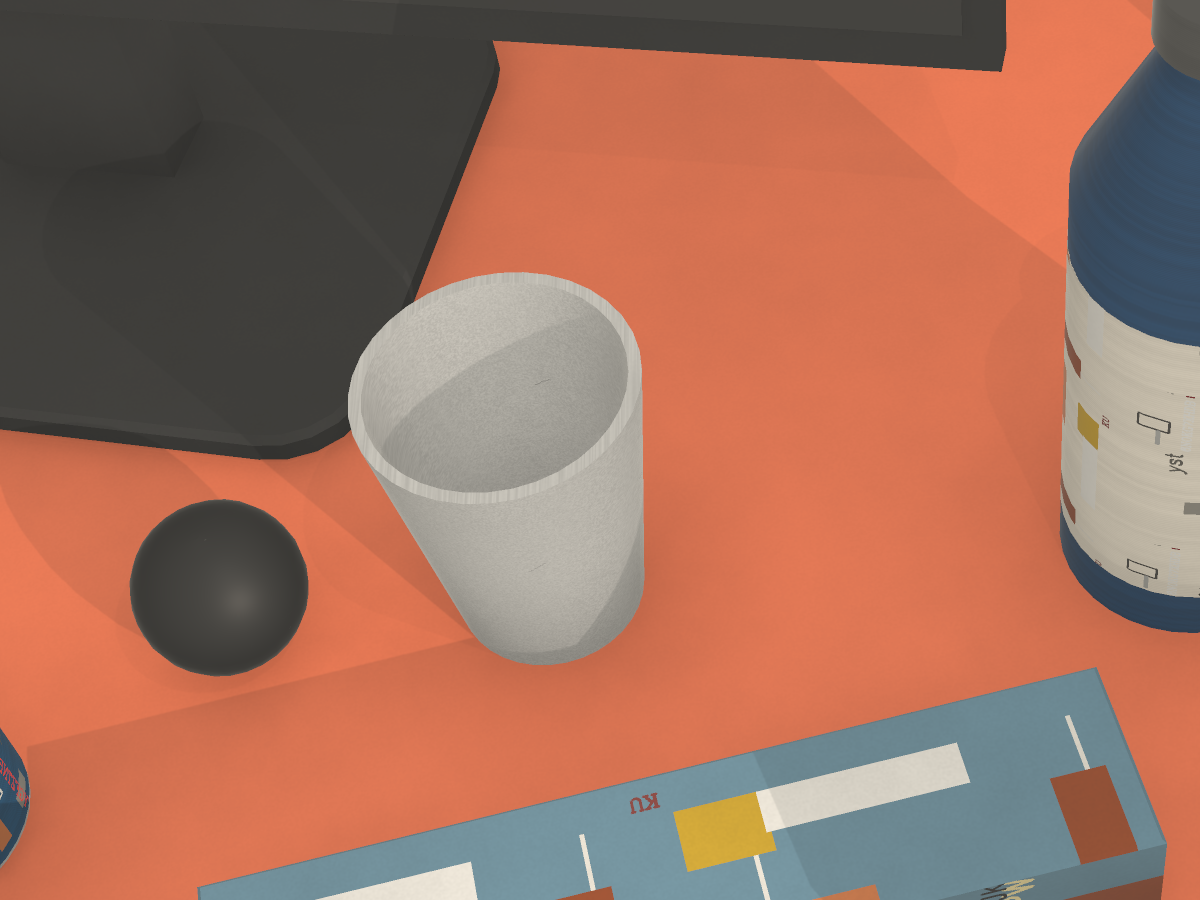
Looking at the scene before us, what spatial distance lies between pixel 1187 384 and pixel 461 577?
0.166 m

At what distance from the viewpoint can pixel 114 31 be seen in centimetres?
60.6

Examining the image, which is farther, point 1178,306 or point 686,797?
point 686,797

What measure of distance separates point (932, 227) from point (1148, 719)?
162 millimetres

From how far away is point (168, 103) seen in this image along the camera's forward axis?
641 mm

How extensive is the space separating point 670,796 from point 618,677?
0.069m

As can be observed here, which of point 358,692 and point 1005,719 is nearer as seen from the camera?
point 1005,719

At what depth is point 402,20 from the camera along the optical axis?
56.1 cm

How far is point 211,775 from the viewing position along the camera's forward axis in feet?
1.749

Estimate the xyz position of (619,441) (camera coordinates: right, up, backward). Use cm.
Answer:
(0.4, 0.2, -47.9)

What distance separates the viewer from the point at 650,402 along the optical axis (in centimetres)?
58.4

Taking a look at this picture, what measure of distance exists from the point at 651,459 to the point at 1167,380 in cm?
16.0

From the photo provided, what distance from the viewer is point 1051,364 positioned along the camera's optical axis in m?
0.572

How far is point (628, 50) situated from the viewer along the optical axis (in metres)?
0.669

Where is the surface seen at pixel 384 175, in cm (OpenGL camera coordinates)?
(-6.2, 7.9, -63.7)

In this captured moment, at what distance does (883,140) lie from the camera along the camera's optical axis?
0.630m

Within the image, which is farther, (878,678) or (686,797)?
(878,678)

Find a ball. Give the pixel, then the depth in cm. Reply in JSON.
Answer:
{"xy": [219, 587], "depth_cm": 51.9}
